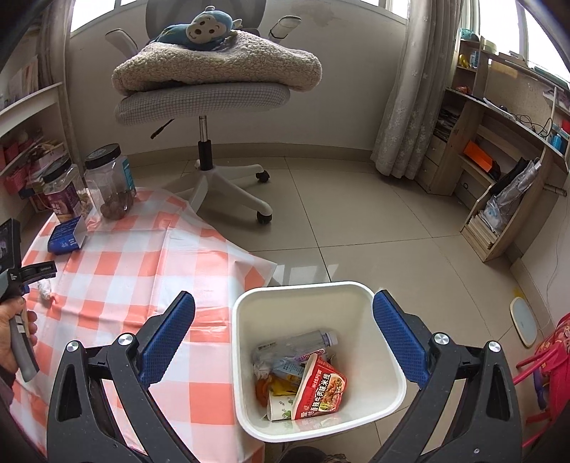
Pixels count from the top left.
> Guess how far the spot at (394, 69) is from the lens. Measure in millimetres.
It's about 967 mm away.
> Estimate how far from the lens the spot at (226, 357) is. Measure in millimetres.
Roughly 243 mm.
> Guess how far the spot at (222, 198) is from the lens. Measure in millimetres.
Depth: 937 mm.
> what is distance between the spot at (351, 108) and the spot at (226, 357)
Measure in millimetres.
Estimated: 1384 mm.
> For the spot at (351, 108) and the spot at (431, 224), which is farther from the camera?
the spot at (351, 108)
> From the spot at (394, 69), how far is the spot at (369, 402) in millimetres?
Approximately 1585 mm.
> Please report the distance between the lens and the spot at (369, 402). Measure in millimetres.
I'd say 263 mm.
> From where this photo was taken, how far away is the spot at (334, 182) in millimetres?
The camera is 1140 mm from the spot at (334, 182).
